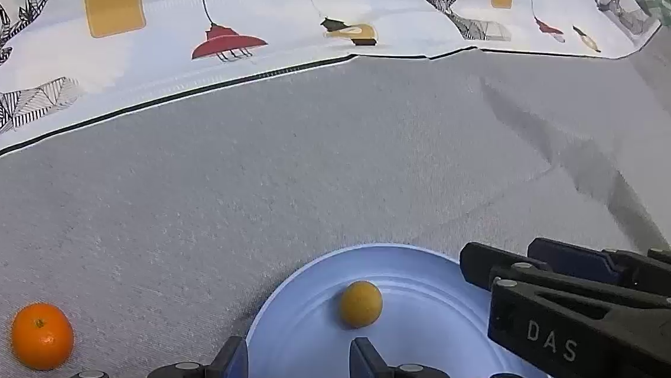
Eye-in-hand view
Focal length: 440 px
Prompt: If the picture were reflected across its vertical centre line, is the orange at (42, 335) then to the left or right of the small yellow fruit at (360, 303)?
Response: Right

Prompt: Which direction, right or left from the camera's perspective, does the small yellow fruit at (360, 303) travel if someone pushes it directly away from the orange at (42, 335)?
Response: Right

